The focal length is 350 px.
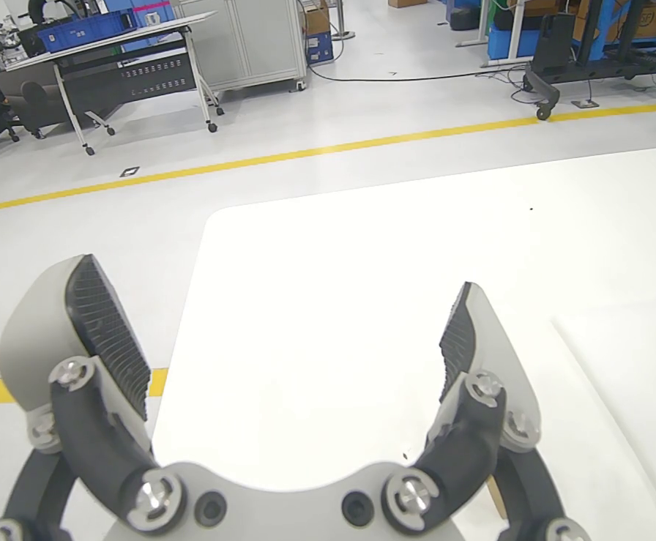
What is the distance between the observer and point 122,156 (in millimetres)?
2473

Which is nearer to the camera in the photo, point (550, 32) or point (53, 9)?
point (550, 32)

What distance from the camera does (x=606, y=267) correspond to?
0.364 metres

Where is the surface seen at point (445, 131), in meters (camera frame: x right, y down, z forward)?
(0.704, -0.835, 2.155)

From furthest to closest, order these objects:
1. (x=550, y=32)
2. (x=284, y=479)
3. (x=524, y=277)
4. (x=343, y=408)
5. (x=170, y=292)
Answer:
1. (x=550, y=32)
2. (x=170, y=292)
3. (x=524, y=277)
4. (x=343, y=408)
5. (x=284, y=479)

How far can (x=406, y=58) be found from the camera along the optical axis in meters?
3.238

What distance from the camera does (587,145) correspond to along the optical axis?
1799 millimetres

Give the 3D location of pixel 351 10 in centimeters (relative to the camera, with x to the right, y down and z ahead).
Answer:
(35.8, -381.9, 504.9)

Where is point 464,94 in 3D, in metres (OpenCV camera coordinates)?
(0.946, -1.218, 2.478)

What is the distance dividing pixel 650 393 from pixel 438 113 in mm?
2388

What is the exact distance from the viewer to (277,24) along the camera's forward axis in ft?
8.965

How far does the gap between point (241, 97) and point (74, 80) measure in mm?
1312

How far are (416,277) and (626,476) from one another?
0.221 metres

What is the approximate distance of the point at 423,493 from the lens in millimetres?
62

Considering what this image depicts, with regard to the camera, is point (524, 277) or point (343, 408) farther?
point (524, 277)

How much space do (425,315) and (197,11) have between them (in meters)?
3.255

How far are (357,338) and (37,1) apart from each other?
3852 mm

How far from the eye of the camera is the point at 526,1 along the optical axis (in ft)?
8.687

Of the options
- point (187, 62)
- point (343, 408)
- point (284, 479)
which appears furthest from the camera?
point (187, 62)

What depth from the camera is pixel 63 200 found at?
6.934ft

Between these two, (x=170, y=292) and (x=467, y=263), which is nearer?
(x=467, y=263)

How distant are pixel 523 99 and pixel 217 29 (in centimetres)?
234.5

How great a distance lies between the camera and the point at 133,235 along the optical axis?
1750 millimetres
